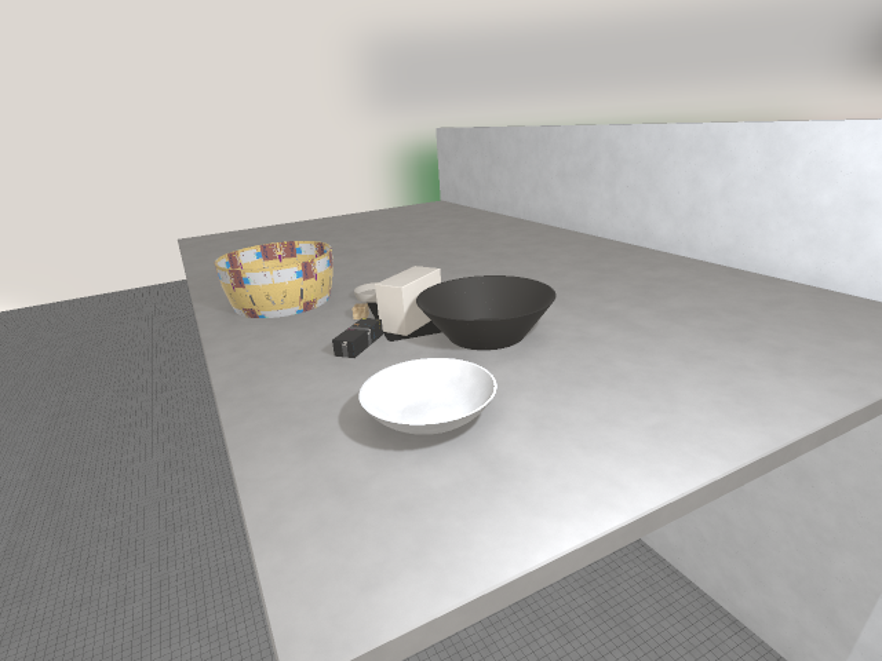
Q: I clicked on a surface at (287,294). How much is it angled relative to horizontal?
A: 79°.
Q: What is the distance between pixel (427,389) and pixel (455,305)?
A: 27cm.
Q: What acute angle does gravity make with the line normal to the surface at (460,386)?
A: 39°.
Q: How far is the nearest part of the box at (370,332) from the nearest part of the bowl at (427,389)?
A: 14cm.
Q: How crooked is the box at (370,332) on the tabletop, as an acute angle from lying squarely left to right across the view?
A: 69°.
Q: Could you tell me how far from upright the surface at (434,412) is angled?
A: 90°.
